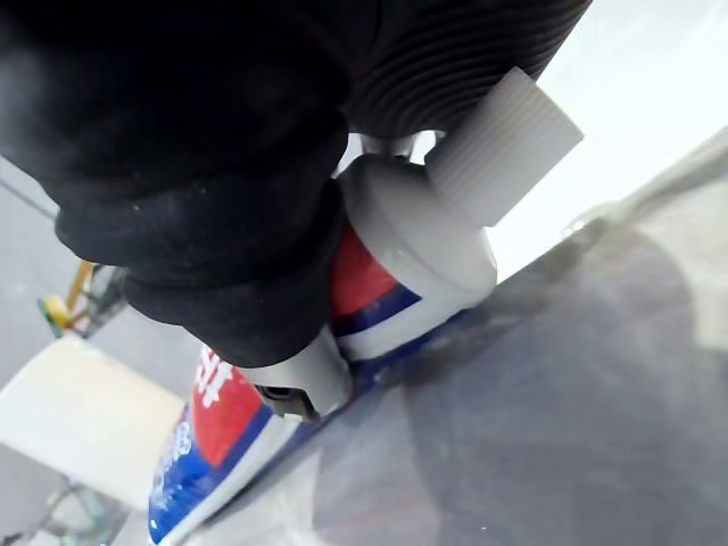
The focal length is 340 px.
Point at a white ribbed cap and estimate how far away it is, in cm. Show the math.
Location: (489, 162)
Edge pixels: (468, 119), (534, 185)
Span in the image = sqrt((534 - 468)^2 + (185 - 119)^2) = 93 px
Physical span ≈ 2.0 cm
Distance from the camera = focal length * physical span / span in the image = 340 * 2.0 / 93 = 7.3 cm
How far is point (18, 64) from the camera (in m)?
0.038
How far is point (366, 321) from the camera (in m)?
0.087
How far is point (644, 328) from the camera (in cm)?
7.6
